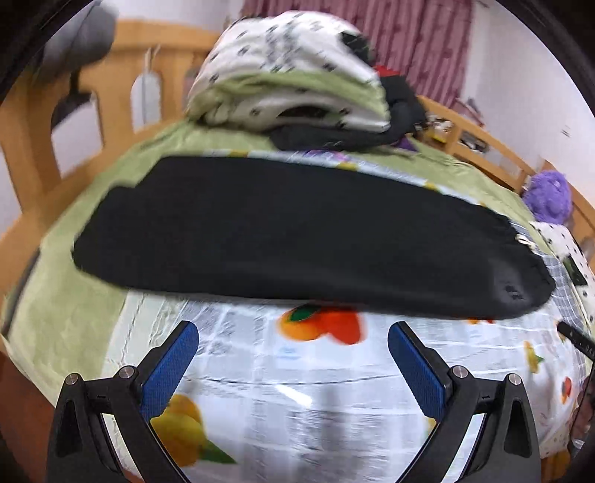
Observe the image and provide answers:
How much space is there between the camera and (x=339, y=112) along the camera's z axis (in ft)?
1.713

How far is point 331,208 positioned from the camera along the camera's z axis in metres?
0.321

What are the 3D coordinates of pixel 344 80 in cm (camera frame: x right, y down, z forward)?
(13.8, -48.1, 46.7)

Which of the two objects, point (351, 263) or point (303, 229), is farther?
point (303, 229)

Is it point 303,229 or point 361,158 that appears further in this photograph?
point 361,158

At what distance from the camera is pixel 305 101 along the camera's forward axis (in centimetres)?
50.1

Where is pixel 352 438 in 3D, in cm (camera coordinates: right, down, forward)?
(4.6, 14.2, 13.4)

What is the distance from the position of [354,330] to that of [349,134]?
557 millimetres

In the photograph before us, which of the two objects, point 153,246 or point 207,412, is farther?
point 153,246

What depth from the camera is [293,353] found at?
0.599 ft

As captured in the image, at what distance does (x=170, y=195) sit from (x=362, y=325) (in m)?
0.296

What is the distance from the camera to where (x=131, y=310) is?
0.578 feet

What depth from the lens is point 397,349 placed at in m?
0.101

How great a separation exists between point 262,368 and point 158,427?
10.2 cm

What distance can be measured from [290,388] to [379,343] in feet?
0.315

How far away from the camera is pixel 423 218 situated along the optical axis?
356 mm

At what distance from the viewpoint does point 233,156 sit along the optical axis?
419 mm

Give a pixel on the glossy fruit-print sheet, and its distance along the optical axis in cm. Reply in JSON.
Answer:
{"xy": [298, 390], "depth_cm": 16.0}
